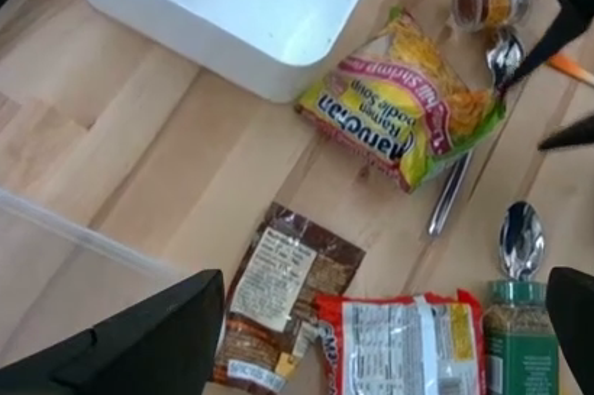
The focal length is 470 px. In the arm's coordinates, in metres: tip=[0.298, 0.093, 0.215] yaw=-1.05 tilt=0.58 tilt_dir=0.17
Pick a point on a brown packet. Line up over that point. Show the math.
Brown packet: at (275, 295)
Where the gripper would land: (291, 292)
Error right in the image ≈ -0.011 m
Error up in the image ≈ -0.002 m
Image right, in the arm's axes = (cos(yaw), sin(yaw)) = (cos(-1.05), sin(-1.05)) = (0.498, -0.867)
Image up, in the arm's axes = (-sin(yaw), cos(yaw)) = (0.867, 0.498)
Move = error right × image right + error up × image up = -0.011 × (0.498, -0.867) + (-0.002) × (0.867, 0.498) = (-0.007, 0.009) m
New position = tip + move = (0.298, 0.093) + (-0.007, 0.009) = (0.291, 0.102) m
Length of the move = √((-0.007)² + 0.009²) = 0.011 m
Lined up to begin with (within 0.02 m)? 0.011 < 0.02, so yes
